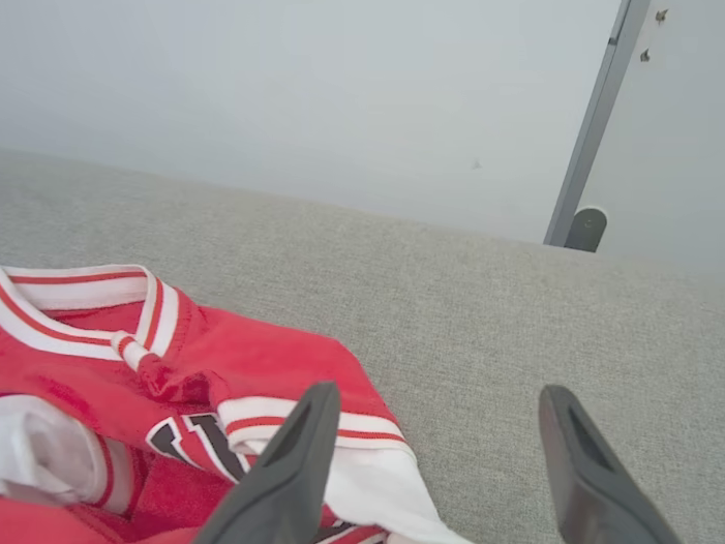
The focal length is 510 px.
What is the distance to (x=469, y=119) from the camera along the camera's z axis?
0.56m

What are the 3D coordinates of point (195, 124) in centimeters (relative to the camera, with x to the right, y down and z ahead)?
(-19.0, -16.8, 65.5)

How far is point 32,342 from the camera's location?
0.790 ft

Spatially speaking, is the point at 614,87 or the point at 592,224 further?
the point at 592,224

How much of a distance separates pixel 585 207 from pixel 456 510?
541mm

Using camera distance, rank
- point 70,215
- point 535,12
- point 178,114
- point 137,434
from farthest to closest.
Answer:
point 178,114
point 535,12
point 70,215
point 137,434

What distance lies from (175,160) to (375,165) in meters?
0.26

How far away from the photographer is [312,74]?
0.58m

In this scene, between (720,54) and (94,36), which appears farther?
(94,36)

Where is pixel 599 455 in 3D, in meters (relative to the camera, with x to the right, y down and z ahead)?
(0.041, 0.032, 0.081)

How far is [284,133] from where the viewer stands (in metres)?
0.63

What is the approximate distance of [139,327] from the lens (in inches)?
9.64

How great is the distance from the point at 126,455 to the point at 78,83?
600 millimetres

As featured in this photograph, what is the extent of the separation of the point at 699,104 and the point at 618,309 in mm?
360

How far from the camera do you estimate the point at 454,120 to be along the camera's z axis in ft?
1.85

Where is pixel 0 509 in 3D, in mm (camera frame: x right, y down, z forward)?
(-95, 62, 136)

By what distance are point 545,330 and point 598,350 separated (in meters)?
0.03

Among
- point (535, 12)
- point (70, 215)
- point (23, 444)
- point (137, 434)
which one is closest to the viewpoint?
point (23, 444)

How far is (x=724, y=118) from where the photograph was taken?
538 mm

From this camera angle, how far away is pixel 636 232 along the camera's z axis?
0.64 metres

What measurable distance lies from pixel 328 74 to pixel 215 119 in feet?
0.50

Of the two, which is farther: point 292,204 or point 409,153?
point 409,153

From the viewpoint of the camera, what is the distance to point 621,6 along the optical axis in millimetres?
463
